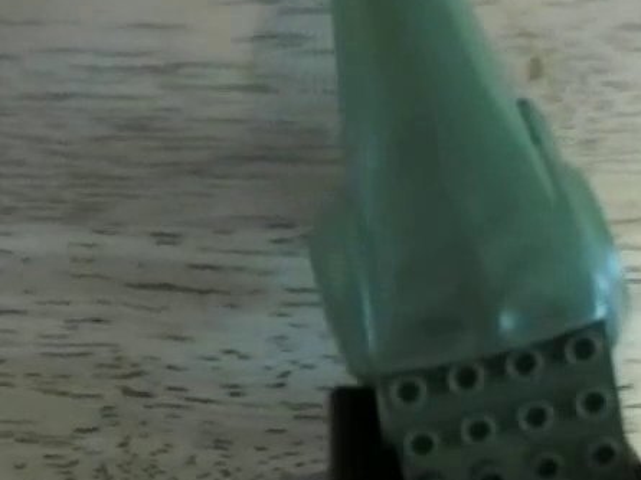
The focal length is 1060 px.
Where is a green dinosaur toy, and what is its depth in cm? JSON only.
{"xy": [467, 264], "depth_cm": 13.7}
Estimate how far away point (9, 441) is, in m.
0.21
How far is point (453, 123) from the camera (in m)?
0.14
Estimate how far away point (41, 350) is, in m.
0.20
